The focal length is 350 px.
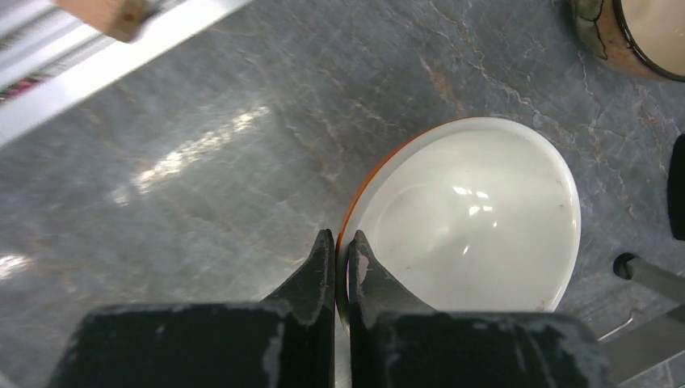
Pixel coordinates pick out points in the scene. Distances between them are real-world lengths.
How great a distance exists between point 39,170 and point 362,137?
210mm

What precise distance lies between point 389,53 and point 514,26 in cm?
9.3

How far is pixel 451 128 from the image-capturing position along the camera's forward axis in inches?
5.08

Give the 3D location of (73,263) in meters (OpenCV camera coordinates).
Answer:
(-0.187, 0.047, 0.236)

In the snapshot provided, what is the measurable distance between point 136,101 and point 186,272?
0.394ft

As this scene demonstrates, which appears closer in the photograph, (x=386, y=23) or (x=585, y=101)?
(x=386, y=23)

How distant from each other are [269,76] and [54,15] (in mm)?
135

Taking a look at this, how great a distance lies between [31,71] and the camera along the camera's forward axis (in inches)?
8.58

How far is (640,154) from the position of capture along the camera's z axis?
28.3 centimetres

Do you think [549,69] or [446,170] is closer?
[446,170]

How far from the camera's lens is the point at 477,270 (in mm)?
181

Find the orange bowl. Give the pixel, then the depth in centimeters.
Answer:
(476, 218), 18.0 centimeters

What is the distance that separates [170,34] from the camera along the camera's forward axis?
0.217m

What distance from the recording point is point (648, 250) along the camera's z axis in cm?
30.5

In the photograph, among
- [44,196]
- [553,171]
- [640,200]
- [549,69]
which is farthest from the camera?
[640,200]

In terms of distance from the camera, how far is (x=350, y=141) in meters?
0.246

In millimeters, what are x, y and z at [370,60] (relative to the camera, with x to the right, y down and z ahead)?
(15, -91, 236)

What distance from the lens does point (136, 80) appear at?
21.8cm
